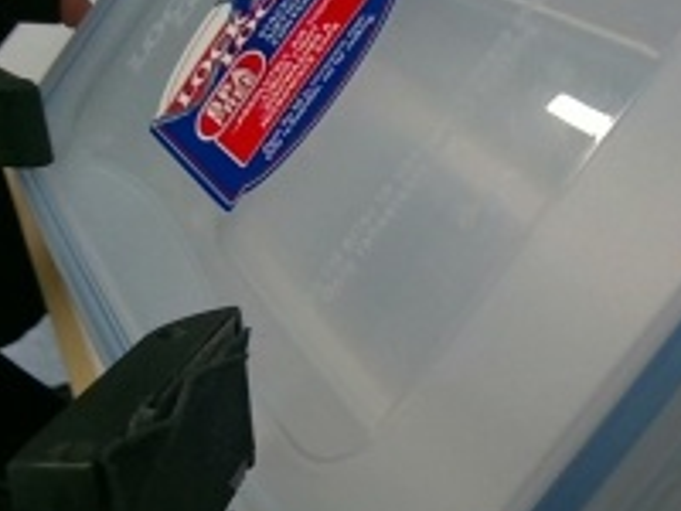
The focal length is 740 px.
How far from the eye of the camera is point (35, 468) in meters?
0.065

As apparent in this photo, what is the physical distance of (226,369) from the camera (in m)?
0.087

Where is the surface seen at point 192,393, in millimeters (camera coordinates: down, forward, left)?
(14, 79, 15)

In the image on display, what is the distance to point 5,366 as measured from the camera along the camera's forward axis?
52.2 centimetres

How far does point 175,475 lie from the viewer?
75mm

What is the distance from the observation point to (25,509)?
0.216 feet

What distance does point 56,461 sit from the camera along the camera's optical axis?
0.213 feet

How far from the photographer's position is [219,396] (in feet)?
0.278

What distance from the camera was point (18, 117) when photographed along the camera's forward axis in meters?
0.176

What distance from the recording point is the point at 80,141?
0.725 feet
